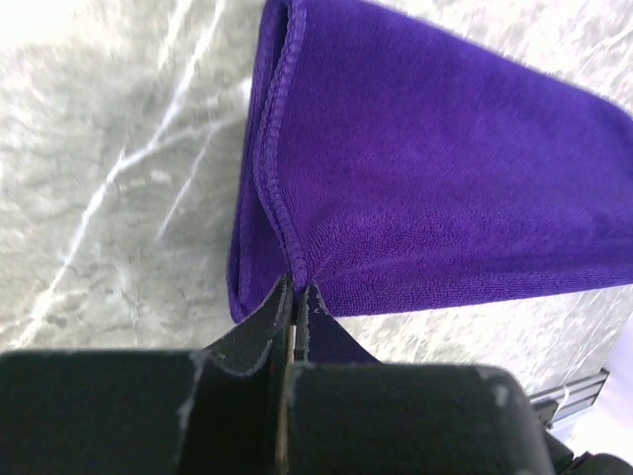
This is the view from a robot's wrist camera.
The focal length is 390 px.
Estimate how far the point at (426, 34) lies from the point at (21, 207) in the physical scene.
Around 211 mm.

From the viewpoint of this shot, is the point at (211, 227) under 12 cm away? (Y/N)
N.

